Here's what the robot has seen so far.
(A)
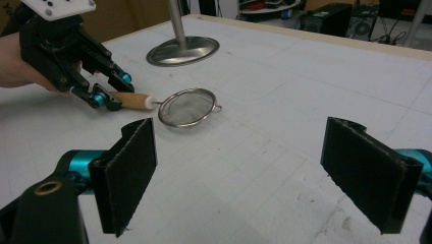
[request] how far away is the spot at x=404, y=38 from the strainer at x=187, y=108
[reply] Around 229.3 centimetres.
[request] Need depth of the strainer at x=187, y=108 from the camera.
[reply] Around 28.0 centimetres.
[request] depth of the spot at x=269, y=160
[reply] Around 19.9 centimetres.
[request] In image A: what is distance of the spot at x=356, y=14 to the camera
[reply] Around 149.4 centimetres.
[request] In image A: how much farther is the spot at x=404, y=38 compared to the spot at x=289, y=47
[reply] Around 140.7 centimetres.
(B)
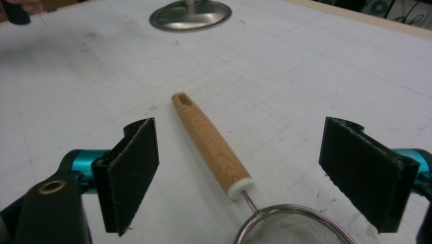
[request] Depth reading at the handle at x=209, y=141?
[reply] Around 16.5 centimetres.
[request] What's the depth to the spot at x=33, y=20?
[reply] Around 43.2 centimetres.
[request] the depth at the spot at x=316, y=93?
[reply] Around 22.9 centimetres.
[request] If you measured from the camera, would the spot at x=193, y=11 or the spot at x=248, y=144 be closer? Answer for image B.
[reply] The spot at x=248, y=144.
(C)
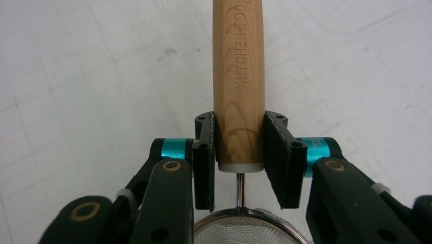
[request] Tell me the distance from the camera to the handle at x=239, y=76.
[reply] Around 9.4 centimetres.
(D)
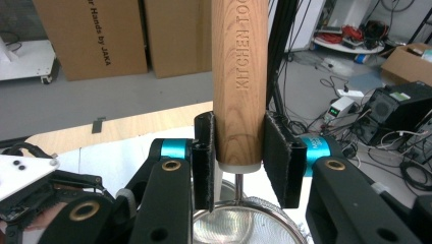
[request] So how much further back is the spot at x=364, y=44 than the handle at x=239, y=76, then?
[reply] Around 232.1 centimetres.
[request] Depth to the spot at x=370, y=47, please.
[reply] Around 244.1 centimetres.
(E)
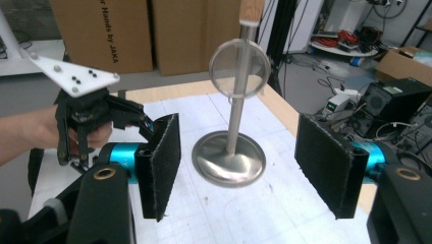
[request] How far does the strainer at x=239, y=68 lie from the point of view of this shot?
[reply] Around 30.6 centimetres.
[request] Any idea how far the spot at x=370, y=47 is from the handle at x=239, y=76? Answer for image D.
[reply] Around 301.6 centimetres.
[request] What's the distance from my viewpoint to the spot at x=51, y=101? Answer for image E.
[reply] Around 157.5 centimetres.
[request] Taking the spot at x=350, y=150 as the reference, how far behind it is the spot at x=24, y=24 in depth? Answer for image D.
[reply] Around 78.9 centimetres.
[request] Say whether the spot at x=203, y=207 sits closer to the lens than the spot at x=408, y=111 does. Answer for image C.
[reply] Yes.
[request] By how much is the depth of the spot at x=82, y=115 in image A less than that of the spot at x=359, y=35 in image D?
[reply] 202.9 centimetres.
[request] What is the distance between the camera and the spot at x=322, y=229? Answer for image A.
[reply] Around 14.8 centimetres.
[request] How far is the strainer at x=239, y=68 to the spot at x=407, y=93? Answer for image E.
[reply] Around 156.3 centimetres.
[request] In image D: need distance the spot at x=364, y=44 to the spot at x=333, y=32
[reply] Around 36.1 centimetres.
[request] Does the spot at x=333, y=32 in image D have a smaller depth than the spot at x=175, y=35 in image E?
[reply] No.
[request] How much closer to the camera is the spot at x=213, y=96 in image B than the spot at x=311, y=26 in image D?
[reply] 205.1 centimetres.
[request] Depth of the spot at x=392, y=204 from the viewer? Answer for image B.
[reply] Around 6.5 centimetres.
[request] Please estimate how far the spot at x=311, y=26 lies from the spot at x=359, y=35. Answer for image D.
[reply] Around 54.0 centimetres.
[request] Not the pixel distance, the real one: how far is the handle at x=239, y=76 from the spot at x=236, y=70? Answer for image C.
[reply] Around 0.3 centimetres.
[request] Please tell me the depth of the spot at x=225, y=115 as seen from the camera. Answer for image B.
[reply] Around 21.3 centimetres.
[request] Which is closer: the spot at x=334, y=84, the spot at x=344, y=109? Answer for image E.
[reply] The spot at x=344, y=109.
